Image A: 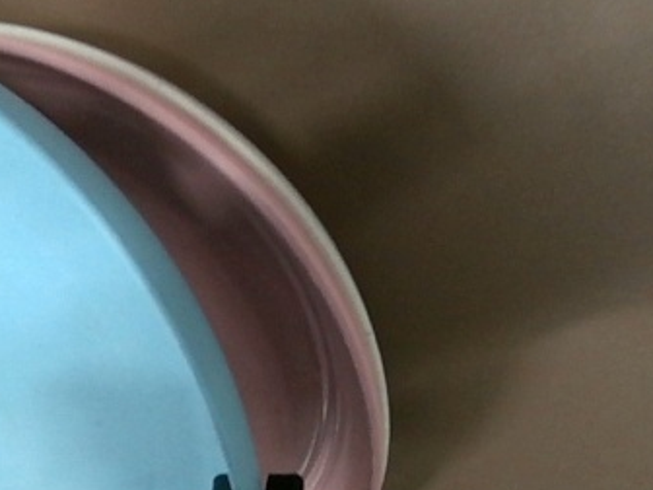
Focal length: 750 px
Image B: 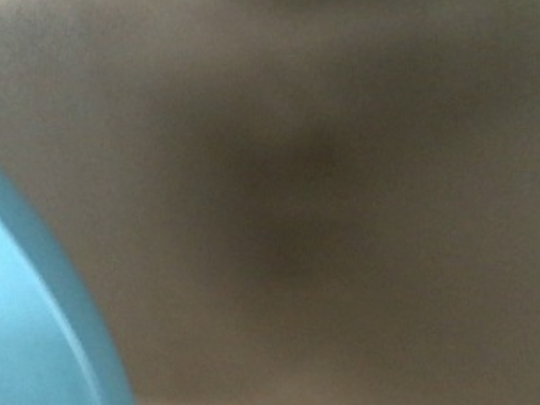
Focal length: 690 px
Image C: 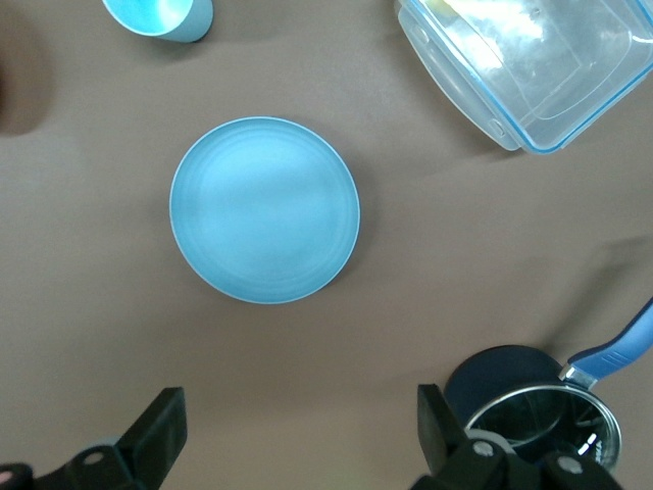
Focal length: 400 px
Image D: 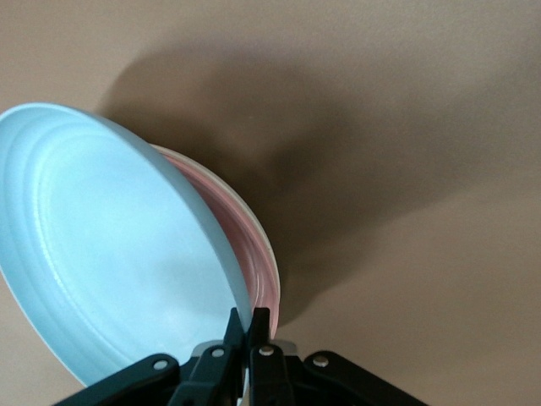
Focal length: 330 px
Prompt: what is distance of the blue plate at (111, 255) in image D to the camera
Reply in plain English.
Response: Somewhere near 18.0 cm.

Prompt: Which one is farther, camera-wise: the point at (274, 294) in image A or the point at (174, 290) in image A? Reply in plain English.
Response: My answer is the point at (274, 294) in image A.

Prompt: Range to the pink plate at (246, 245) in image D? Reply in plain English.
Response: I'd estimate 18.4 cm.

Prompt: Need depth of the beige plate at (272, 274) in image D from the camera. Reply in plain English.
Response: The camera is 19.7 cm from the beige plate at (272, 274) in image D.

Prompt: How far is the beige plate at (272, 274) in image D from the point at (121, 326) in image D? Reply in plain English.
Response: About 9.8 cm apart.

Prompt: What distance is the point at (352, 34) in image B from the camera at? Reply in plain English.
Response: I'd say 26.0 cm.

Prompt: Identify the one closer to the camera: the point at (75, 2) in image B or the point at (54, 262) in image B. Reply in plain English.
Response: Closer: the point at (54, 262) in image B

